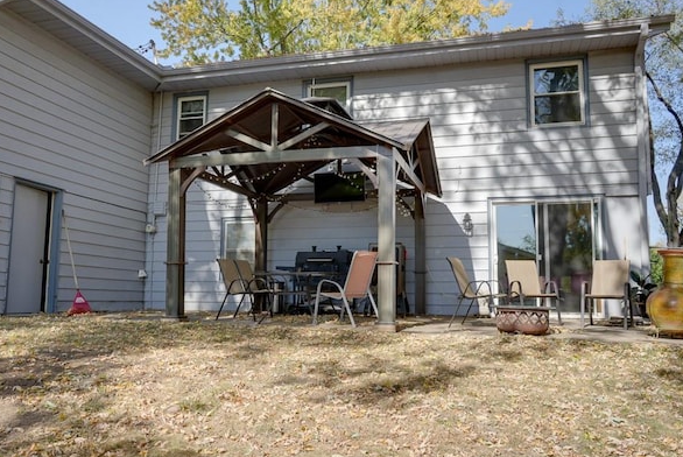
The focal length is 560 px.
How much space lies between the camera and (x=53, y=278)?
324 inches

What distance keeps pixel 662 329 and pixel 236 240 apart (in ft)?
21.8

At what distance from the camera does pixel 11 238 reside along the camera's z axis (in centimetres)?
757

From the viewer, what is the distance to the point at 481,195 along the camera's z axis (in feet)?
28.3

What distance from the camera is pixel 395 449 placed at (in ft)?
9.10

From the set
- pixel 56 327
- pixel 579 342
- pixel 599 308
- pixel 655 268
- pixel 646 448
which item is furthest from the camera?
pixel 655 268

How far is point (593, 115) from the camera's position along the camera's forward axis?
27.3 ft

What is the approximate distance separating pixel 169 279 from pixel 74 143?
11.4 ft

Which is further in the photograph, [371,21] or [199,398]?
[371,21]

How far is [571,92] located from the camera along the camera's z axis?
27.8 feet

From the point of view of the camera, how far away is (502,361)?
4.21 m

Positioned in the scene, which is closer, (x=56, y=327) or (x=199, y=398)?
(x=199, y=398)

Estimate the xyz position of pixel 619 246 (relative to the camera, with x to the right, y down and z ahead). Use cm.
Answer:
(392, 26, 796)

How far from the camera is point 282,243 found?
943cm

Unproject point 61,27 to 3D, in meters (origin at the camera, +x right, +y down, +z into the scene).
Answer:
(-4.03, -2.89, 8.02)

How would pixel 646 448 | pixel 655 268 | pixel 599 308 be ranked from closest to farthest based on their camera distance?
1. pixel 646 448
2. pixel 599 308
3. pixel 655 268

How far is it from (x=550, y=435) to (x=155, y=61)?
1300 cm

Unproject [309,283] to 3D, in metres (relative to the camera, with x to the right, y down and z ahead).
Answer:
(-0.45, 0.77, 7.74)

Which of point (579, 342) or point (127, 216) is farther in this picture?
point (127, 216)

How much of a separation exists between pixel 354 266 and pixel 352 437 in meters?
3.26

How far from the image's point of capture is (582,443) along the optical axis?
9.30 ft

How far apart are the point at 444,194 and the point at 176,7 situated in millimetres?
11599

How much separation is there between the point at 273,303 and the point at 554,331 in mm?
4075
